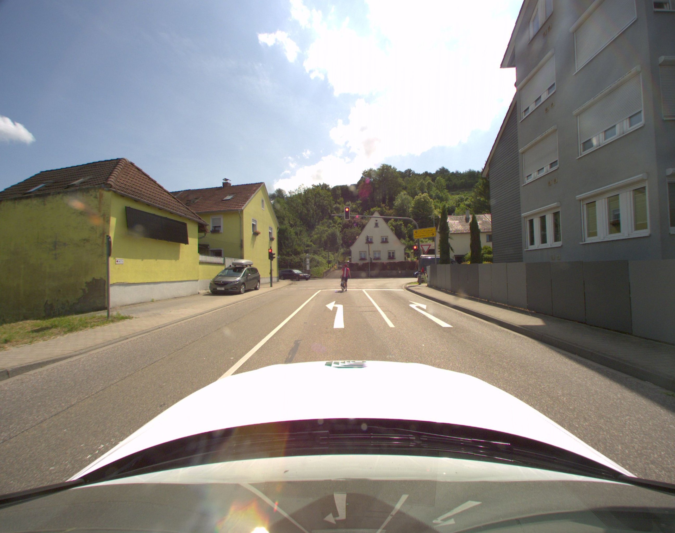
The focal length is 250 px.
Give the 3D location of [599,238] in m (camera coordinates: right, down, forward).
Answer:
(7.47, -0.77, 7.34)

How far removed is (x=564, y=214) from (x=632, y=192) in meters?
1.95

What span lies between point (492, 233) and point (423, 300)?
24.3ft

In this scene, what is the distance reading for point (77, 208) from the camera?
388 inches

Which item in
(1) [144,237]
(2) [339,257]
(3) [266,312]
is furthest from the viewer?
(2) [339,257]

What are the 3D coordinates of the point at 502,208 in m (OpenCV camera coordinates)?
(8.79, -3.06, 13.87)

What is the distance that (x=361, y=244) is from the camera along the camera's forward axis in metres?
46.1

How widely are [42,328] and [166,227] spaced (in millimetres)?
6590

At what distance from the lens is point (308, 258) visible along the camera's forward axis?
139 ft

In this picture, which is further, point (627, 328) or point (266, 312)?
point (266, 312)

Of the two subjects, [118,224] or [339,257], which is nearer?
[118,224]

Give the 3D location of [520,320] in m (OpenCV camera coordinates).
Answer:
(4.44, 1.36, 6.28)

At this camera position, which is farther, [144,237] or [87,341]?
[144,237]

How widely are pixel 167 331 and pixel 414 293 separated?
11.0 meters

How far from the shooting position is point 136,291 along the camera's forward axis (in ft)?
34.5

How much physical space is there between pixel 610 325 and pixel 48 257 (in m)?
18.2

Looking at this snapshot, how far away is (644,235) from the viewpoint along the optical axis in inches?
244

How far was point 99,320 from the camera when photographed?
713 centimetres

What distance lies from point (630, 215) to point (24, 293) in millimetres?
21306

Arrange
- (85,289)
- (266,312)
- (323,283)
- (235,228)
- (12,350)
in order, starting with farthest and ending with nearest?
(323,283) > (235,228) > (85,289) > (266,312) > (12,350)

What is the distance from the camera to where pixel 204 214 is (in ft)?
68.9

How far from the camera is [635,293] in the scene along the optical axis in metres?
4.81

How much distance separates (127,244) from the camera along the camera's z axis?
10180 mm
